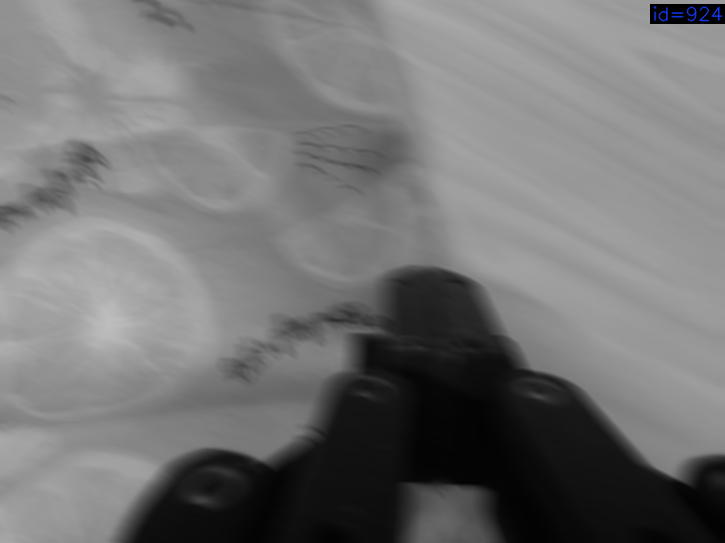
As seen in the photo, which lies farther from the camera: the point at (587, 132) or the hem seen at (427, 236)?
point at (587, 132)
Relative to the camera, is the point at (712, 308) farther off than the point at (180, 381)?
yep
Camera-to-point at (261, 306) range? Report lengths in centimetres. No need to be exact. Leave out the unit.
10
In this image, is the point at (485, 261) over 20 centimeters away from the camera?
nope
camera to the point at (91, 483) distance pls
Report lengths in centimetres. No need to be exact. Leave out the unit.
9
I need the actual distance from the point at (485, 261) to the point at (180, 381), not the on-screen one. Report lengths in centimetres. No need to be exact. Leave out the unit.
7
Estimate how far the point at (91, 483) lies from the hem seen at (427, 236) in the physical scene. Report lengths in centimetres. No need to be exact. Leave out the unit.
8
